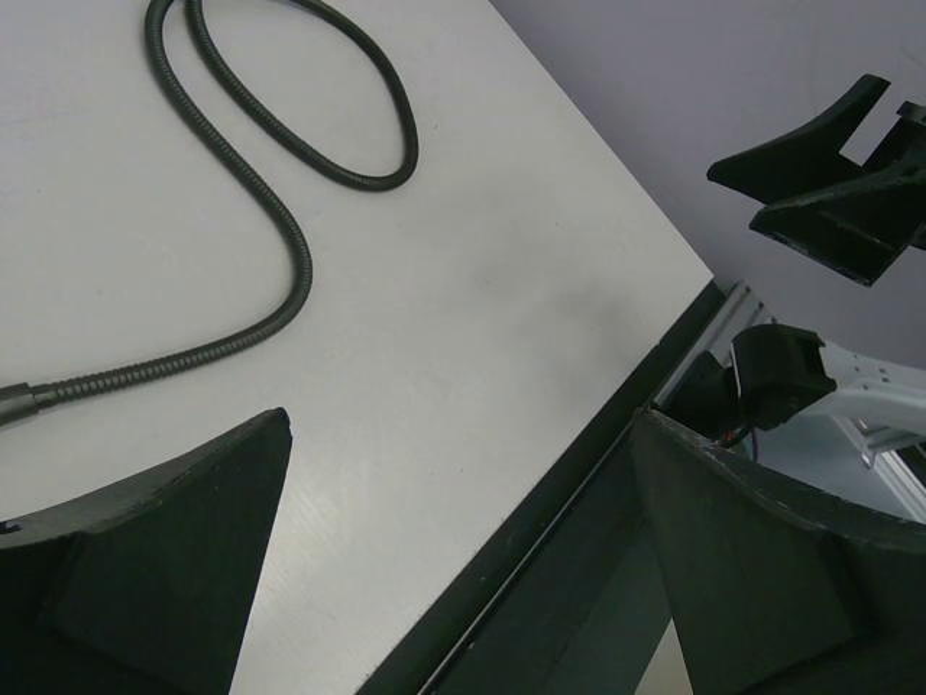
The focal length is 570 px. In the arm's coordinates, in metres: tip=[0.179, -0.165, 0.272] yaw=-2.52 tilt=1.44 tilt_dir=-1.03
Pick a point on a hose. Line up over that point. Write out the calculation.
Hose: pixel (20, 398)
Where the gripper would land: (244, 573)
Offset right in the picture ~ -0.136 m
Offset up in the picture ~ 0.076 m
Picture right, in the arm's axes = (cos(yaw), sin(yaw)) = (cos(-2.52), sin(-2.52)) = (-0.813, -0.582)
Picture up, in the arm's axes = (-sin(yaw), cos(yaw)) = (0.582, -0.813)
Move = offset right * picture right + offset up * picture up = -0.136 * (-0.813, -0.582) + 0.076 * (0.582, -0.813) = (0.155, 0.017) m
Target = tip + move = (0.179, -0.165) + (0.155, 0.017) = (0.334, -0.148) m
Distance to move = sqrt(0.155**2 + 0.017**2) = 0.156 m
Lined up to begin with (within 0.02 m)? 0.156 >= 0.02, so no
